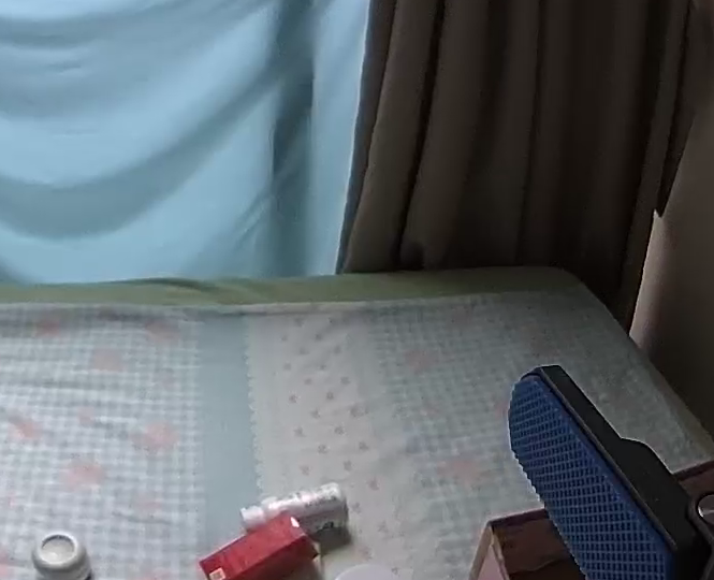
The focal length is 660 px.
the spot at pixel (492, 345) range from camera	95 cm.
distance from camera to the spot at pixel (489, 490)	73 cm.
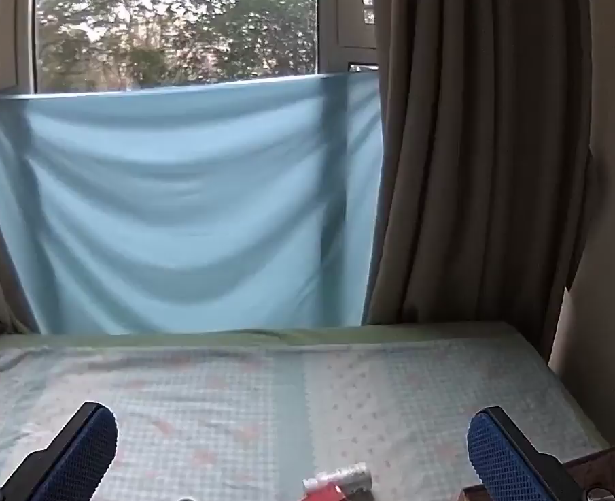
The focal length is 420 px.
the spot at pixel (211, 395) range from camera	80 cm.
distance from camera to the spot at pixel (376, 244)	104 cm.
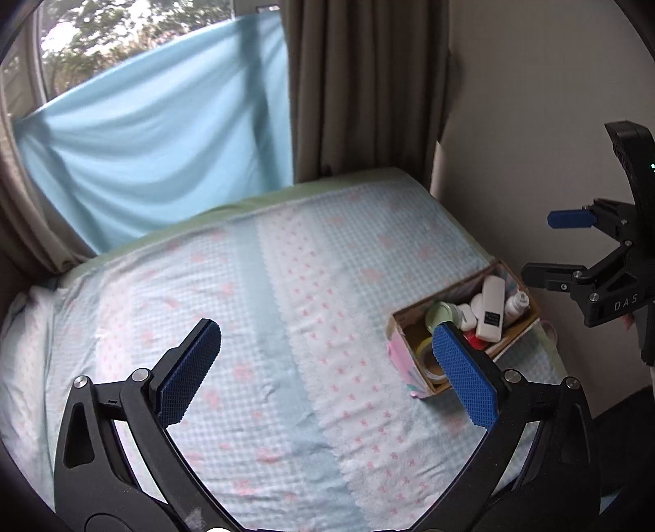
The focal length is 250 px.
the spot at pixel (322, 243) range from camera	68 cm.
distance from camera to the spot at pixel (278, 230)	72 cm.
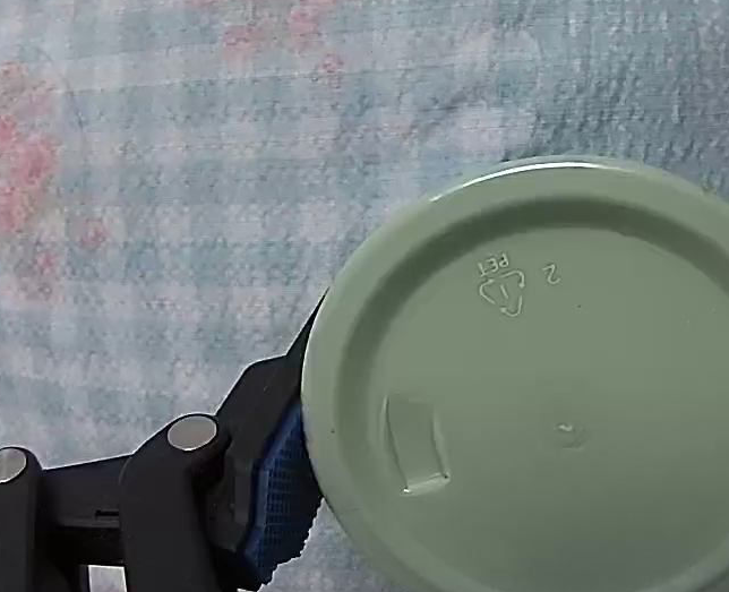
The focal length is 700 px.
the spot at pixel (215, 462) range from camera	9 cm.
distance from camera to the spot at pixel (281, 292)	15 cm.
